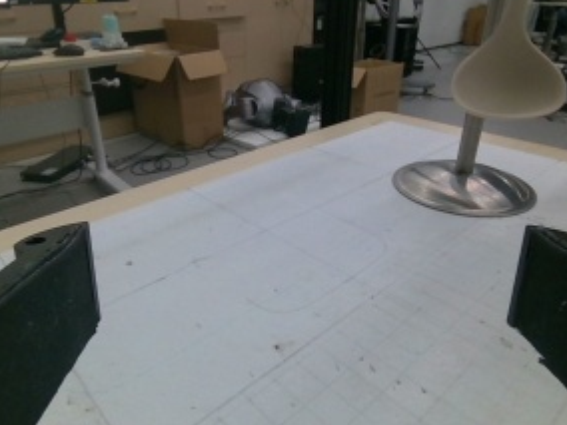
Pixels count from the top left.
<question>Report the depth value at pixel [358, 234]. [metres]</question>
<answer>0.402 meters</answer>
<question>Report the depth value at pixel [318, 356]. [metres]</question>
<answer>0.267 meters</answer>
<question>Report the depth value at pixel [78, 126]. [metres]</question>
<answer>1.897 meters</answer>
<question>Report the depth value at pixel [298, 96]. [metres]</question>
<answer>3.259 meters</answer>
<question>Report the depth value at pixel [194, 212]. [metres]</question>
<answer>0.438 meters</answer>
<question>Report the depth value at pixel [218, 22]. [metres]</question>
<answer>2.744 meters</answer>
